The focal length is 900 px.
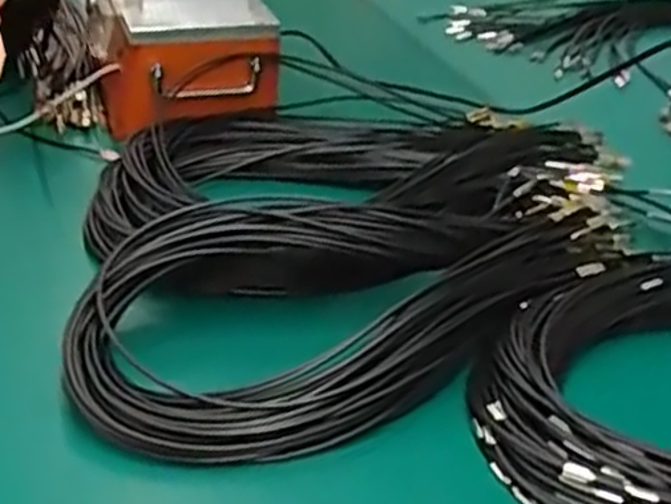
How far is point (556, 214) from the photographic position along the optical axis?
74.6 cm

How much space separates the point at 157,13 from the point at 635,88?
0.596 meters

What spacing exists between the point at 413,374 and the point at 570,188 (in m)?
0.310

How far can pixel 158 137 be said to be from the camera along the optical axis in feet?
2.754

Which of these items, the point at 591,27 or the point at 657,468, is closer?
the point at 657,468

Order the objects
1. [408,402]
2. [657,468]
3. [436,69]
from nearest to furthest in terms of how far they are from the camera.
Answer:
[657,468] → [408,402] → [436,69]

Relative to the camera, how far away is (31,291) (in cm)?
106.2

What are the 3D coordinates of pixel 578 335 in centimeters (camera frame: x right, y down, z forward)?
(17.4, 6.0, 65.8)

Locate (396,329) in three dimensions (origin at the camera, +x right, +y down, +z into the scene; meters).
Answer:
(0.040, 0.050, 0.592)

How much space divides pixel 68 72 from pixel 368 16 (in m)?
0.385

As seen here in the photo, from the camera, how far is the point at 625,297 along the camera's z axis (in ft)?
2.254

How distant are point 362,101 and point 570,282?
1.289ft

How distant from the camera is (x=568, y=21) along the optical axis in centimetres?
129.5

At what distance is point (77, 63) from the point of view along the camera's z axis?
1001 mm

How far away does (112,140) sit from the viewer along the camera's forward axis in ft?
3.124

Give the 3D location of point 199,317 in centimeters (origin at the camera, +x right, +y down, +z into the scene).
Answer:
(-10.2, 4.9, 66.9)

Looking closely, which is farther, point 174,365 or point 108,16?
point 108,16

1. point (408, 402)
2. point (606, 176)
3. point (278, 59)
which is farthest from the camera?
point (278, 59)

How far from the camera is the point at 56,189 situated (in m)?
0.942

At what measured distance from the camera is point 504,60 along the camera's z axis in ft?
4.083

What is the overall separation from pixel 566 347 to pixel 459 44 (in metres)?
0.725

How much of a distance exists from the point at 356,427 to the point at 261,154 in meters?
0.369

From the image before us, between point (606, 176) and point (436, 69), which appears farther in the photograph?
point (436, 69)
